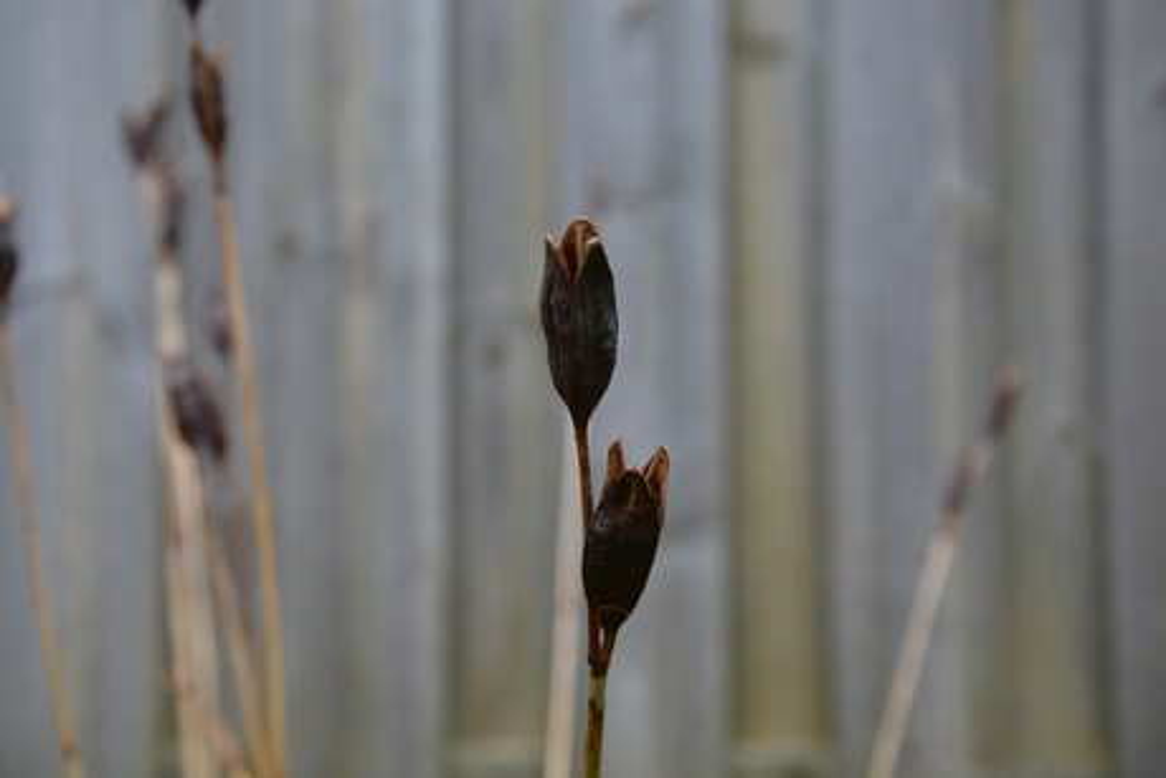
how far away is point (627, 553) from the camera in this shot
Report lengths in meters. 0.409 m
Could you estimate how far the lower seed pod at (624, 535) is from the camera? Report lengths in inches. 16.1 in
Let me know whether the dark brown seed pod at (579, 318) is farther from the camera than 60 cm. no
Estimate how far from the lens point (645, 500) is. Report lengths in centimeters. 41.2 cm
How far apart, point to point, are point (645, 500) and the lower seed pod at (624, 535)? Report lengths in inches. 0.3 in
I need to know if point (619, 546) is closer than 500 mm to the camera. yes
